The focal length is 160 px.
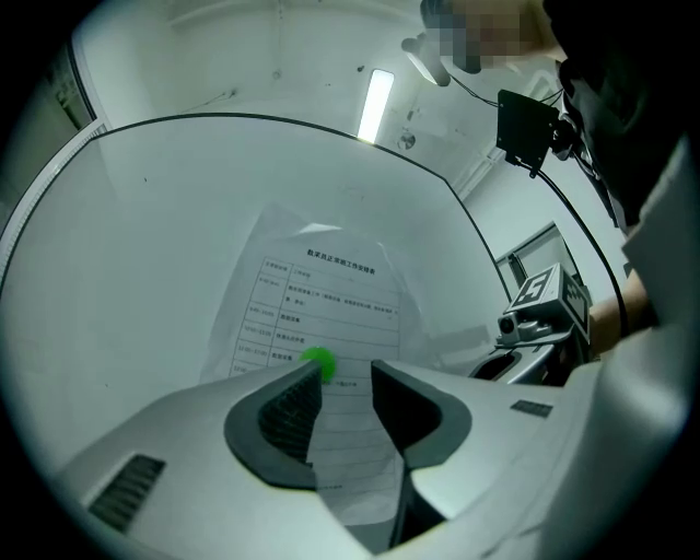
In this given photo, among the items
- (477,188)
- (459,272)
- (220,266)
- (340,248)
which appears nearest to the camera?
(220,266)

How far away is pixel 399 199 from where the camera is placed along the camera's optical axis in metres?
0.298

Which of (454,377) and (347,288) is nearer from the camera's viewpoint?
(454,377)

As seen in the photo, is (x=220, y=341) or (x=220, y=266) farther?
(x=220, y=266)

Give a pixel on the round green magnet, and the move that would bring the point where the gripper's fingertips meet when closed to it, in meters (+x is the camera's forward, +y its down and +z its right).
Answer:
(326, 359), offset (0.023, 0.017, -0.028)

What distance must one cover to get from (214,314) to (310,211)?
158 mm

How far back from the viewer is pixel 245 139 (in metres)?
0.223

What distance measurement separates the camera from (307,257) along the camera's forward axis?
0.173 m

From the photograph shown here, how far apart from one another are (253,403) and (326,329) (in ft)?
0.326

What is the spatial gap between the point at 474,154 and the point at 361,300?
9.194 ft

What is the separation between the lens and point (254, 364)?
0.114 meters

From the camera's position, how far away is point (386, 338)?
167 mm

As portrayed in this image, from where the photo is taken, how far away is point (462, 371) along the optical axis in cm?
18.7

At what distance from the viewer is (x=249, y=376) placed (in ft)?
0.243

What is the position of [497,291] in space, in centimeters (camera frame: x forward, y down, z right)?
(32.1, 3.3, 35.7)

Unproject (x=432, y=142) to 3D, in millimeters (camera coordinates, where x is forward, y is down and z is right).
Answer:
(1787, -1898, 1162)

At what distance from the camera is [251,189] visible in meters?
0.182

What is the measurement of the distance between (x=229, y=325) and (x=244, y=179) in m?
0.192
